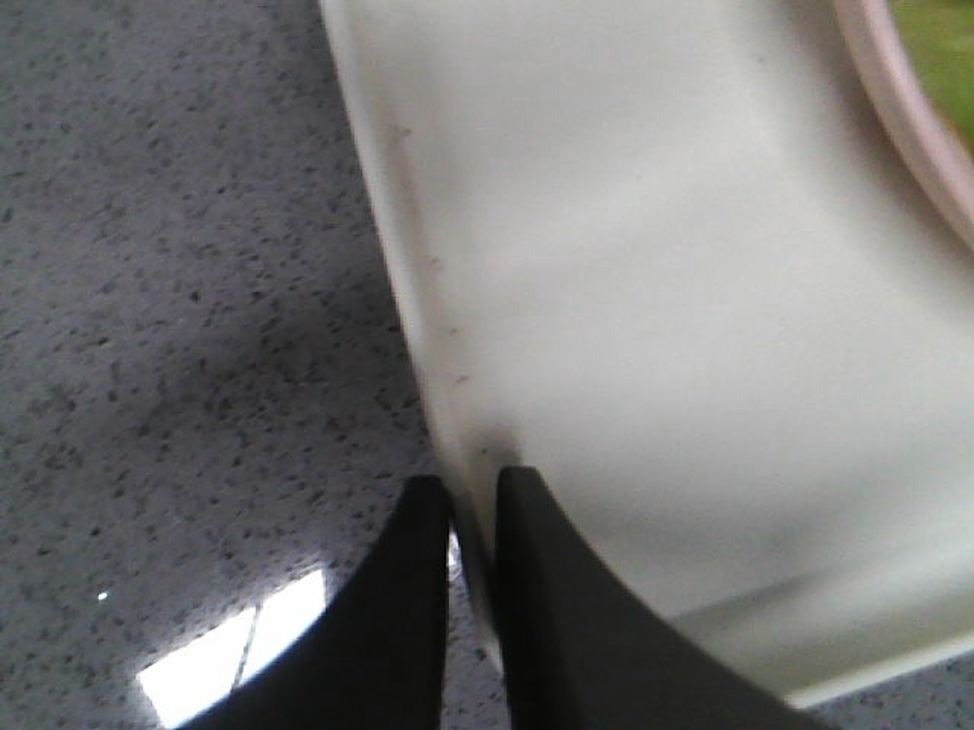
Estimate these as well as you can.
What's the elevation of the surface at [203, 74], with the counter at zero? approx. 0.0 inches
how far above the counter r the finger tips approx. 3.3 inches
